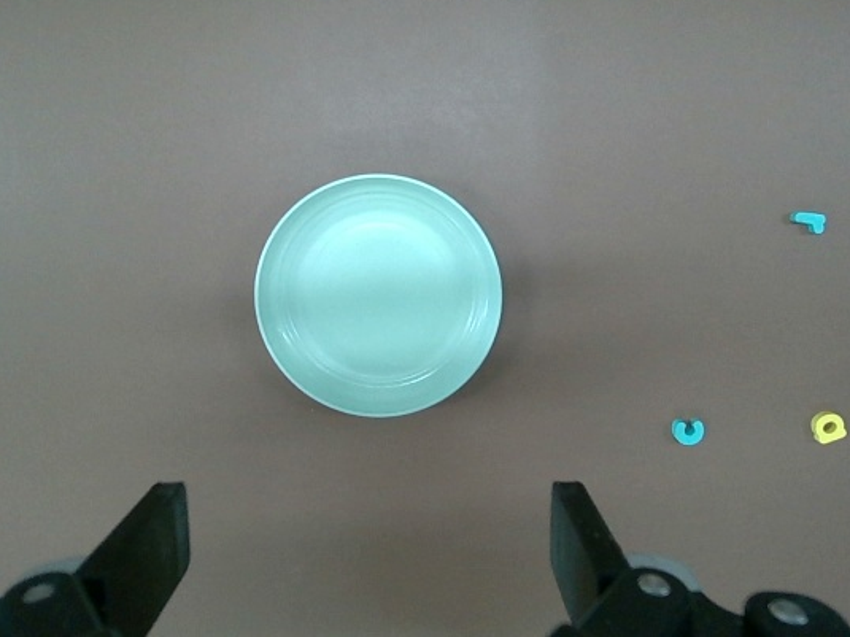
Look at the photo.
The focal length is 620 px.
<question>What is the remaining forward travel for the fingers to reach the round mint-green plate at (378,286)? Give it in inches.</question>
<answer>13.9 inches</answer>
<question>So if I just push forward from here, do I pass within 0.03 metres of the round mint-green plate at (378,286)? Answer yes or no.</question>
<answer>yes</answer>
